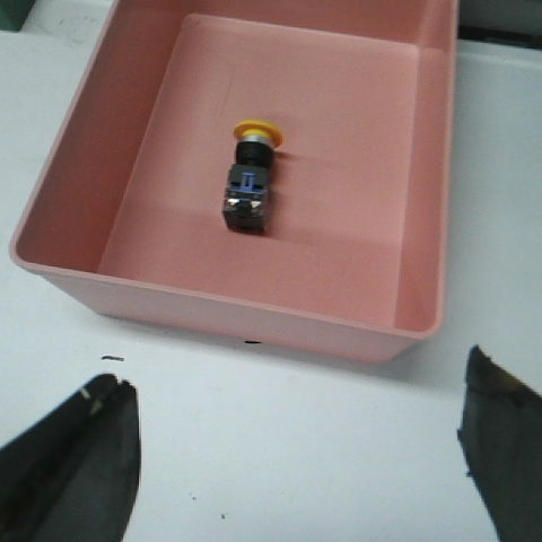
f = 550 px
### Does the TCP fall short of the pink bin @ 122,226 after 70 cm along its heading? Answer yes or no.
No

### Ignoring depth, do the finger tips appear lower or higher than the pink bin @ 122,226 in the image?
Lower

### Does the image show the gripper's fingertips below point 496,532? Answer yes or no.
No

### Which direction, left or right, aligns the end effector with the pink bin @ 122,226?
Left

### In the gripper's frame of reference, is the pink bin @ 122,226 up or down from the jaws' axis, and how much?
5.4 cm down

